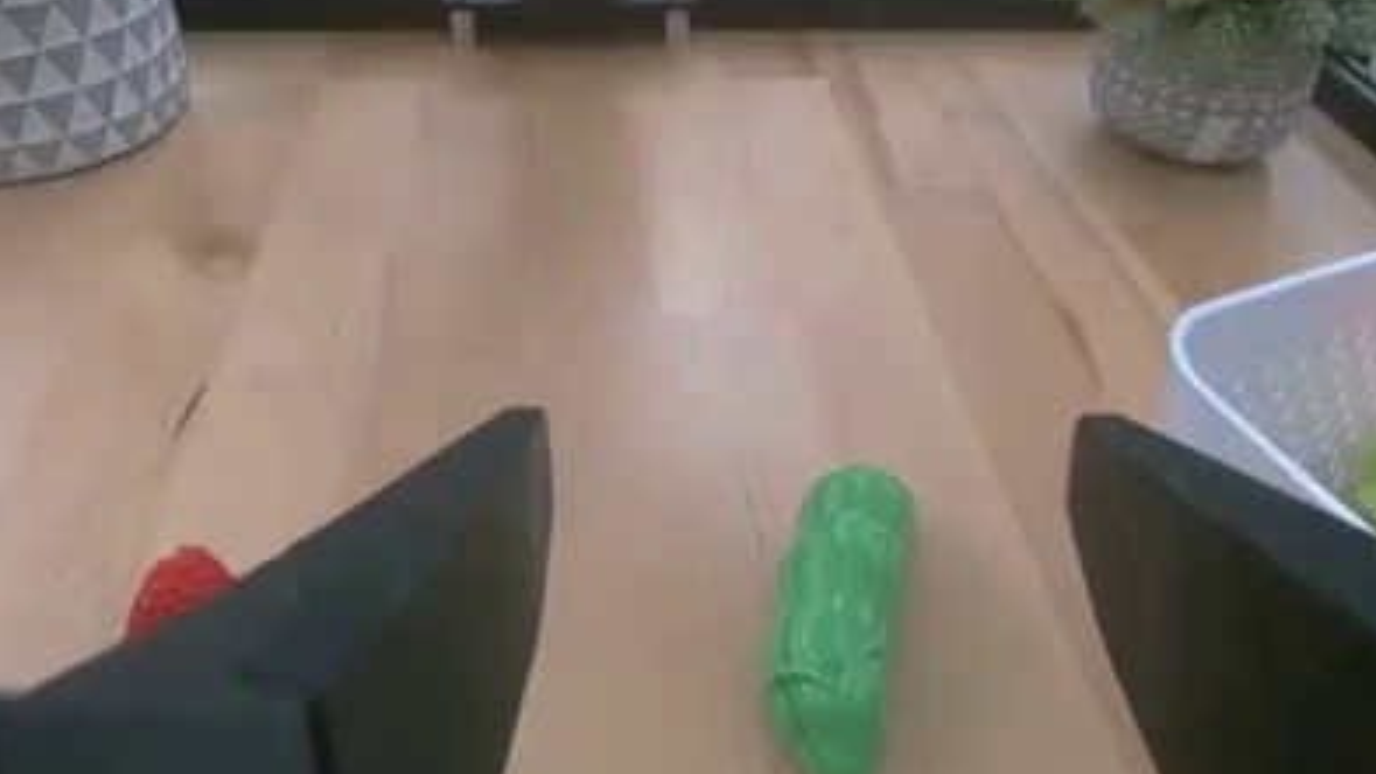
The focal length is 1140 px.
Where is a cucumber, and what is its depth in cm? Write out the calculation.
Pixel: (824, 681)
Endpoints: (779, 622), (894, 637)
Size in the image = √((894 - 779)² + (637 - 622)²) = 116 px
Physical size ≈ 2.7 cm
Depth = focal length × physical size / size in the image = 1140 × 2.7 / 116 = 26.5 cm
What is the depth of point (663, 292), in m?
0.41
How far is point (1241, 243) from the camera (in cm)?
45.1
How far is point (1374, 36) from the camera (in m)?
0.43
